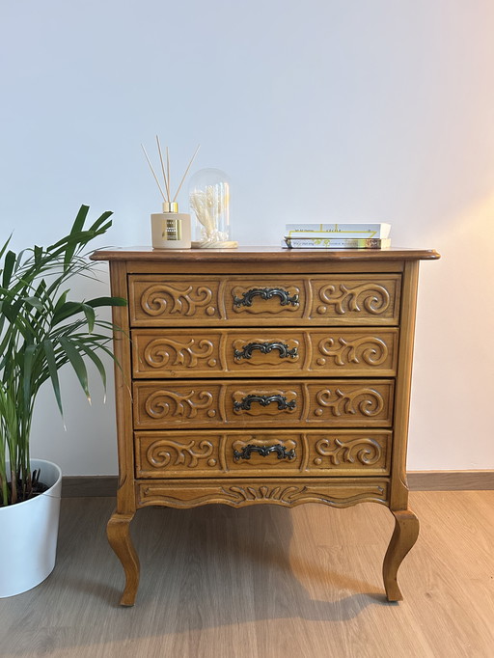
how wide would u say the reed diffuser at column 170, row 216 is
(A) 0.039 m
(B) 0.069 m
B
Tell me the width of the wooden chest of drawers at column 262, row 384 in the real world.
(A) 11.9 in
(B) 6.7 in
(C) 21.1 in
C
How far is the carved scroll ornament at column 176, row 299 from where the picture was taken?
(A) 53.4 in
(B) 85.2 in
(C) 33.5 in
A
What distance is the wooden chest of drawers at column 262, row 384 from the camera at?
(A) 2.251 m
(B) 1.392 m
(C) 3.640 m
B
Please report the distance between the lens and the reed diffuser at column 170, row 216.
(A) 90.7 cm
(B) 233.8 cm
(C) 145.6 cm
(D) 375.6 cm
C
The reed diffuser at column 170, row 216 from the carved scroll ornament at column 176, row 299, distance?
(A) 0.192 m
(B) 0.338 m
A
